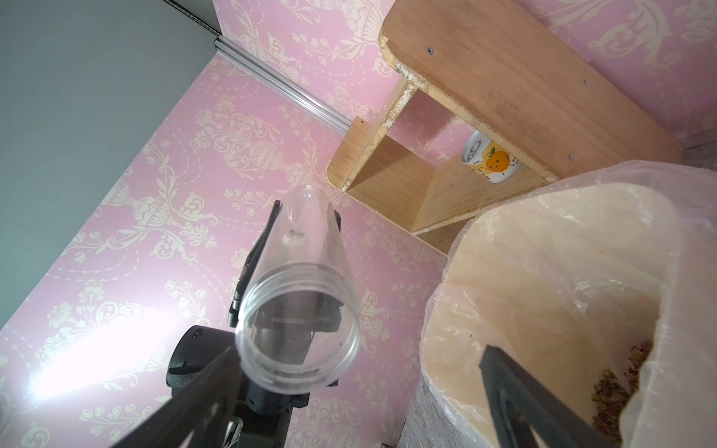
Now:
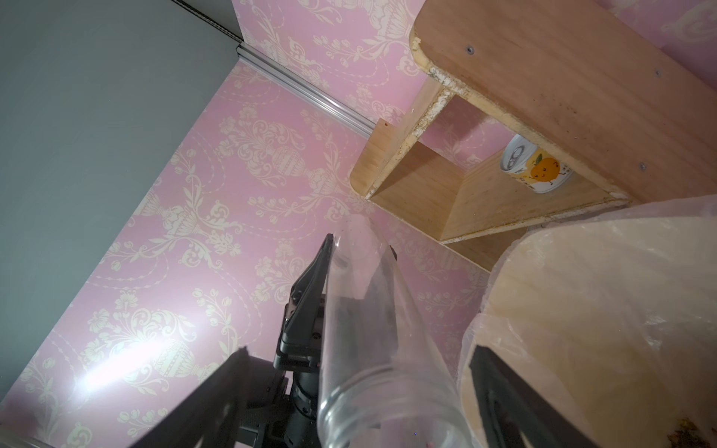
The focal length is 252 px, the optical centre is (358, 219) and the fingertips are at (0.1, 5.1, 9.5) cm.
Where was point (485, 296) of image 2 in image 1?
[445, 269]
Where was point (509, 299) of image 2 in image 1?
[465, 271]
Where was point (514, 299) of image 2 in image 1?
[469, 271]
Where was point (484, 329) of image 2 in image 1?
[443, 297]
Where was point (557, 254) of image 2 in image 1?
[503, 229]
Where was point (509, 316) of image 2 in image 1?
[464, 284]
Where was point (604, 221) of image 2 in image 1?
[535, 196]
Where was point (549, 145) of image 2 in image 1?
[495, 135]
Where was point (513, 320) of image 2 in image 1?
[468, 288]
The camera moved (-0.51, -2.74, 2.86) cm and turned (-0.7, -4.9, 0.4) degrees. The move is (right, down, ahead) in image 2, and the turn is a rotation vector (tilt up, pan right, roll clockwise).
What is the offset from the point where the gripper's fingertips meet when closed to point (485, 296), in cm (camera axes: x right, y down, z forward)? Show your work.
In image 1: (445, 269)
Lens distortion: small
With the camera's turn undone = (445, 269) rotated by (0.7, 4.9, -0.4) degrees = (470, 267)
Disparity in y = 267 − 296 = -29 px
Pixels from centre = 267 − 219 = 48 px
Depth = (focal length × move down − pixels from centre × move ahead) ÷ disparity = (252 × (-2.74) − 48 × 2.86) ÷ (-29) = (-690.48 − 137.28) ÷ (-29) = -827.76 ÷ (-29) = 28.5 cm
Right of the camera ≈ 14.4 cm
Down from the camera ≈ 8.2 cm
From the fingertips = (right, down, depth) − fingertips = (14.4, 8.2, 28.5) − (0.1, 5.1, 9.5) = (14.3, 3.1, 19.0) cm
If I closed now, would that point be between the fingertips? no
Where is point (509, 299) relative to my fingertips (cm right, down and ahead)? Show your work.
In image 1: (465, 271)
Lens distortion: small
With the camera's turn undone = (465, 271) rotated by (0.7, 4.9, -0.4) degrees = (492, 269)
Disparity in y = 269 − 299 = -30 px
Pixels from centre = 269 − 219 = 50 px
Depth = (focal length × move down − pixels from centre × move ahead) ÷ disparity = (252 × (-2.74) − 50 × 2.86) ÷ (-30) = (-690.48 − 143) ÷ (-30) = -833.48 ÷ (-30) = 27.8 cm
Right of the camera ≈ 16.7 cm
Down from the camera ≈ 8.3 cm
From the fingertips = (right, down, depth) − fingertips = (16.7, 8.3, 27.8) − (0.1, 5.1, 9.5) = (16.6, 3.2, 18.3) cm
If I closed now, would that point be between the fingertips? no
